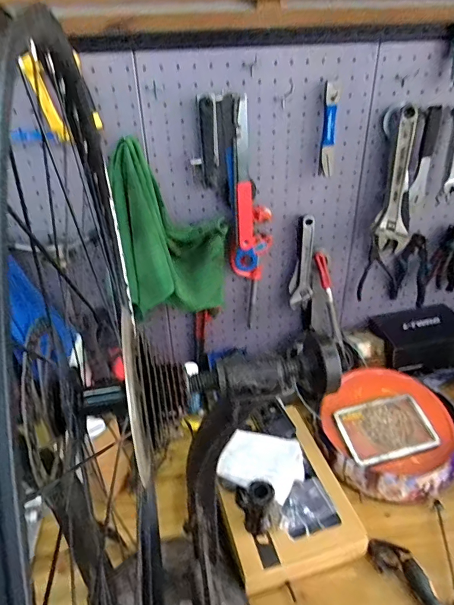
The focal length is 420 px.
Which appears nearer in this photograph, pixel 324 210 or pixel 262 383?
pixel 262 383

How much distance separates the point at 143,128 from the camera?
0.796m

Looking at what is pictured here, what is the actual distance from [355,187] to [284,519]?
682mm

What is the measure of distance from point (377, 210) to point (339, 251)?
0.407 feet

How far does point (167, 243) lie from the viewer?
0.863 meters

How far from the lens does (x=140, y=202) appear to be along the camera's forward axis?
803 mm

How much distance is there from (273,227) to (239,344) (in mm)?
330

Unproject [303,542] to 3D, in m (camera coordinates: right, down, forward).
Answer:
(0.131, 0.410, 0.710)

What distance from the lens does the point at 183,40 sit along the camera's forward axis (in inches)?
28.97

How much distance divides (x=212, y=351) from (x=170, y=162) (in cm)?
49.3

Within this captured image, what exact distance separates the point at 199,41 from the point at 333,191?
15.61 inches

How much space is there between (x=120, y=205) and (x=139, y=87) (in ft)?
0.712

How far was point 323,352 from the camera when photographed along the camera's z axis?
376 millimetres

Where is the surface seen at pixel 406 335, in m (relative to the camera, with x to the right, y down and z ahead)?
(0.466, 0.085, 1.078)

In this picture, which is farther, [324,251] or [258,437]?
[324,251]

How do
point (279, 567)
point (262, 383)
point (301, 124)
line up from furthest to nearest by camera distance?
1. point (301, 124)
2. point (279, 567)
3. point (262, 383)

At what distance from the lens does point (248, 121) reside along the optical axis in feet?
2.613

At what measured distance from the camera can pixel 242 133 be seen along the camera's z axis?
0.780 meters

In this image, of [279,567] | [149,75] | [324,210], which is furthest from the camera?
[324,210]

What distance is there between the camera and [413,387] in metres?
0.937

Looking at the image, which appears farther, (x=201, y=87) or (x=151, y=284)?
(x=151, y=284)

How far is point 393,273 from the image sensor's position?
1.042m

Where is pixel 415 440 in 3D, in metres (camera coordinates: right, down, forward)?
(0.394, 0.287, 0.869)
